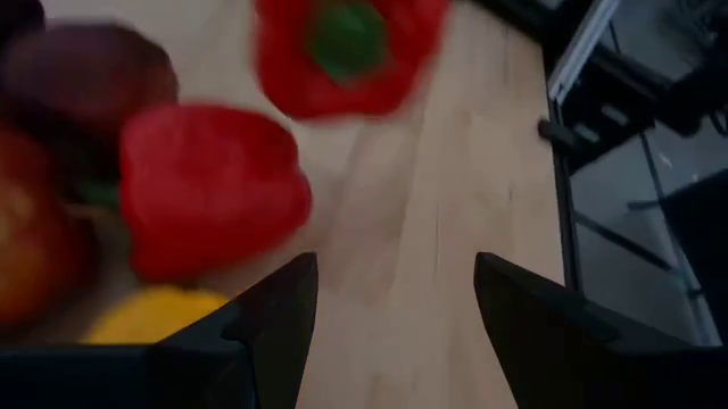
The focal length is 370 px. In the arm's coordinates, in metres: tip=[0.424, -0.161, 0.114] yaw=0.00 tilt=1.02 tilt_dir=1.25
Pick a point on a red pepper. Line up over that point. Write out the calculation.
Red pepper: pixel (216, 192)
Spot straight below the gripper: (295, 349)
Offset right in the picture ~ -0.055 m
Offset up in the picture ~ 0.039 m
Picture right, in the arm's axes = (cos(yaw), sin(yaw)) = (cos(0.00), sin(0.00)) = (1.000, 0.000)
Picture up, in the arm's axes = (-sin(yaw), cos(yaw)) = (0.000, 1.000)
Move = offset right * picture right + offset up * picture up = -0.055 * (1.000, 0.000) + 0.039 * (0.000, 1.000) = (-0.055, 0.039) m
New position = tip + move = (0.424, -0.161) + (-0.055, 0.039) = (0.369, -0.122) m
Distance to move = sqrt((-0.055)**2 + 0.039**2) = 0.067 m
Lined up already (within 0.02 m)? 0.067 >= 0.02, so no
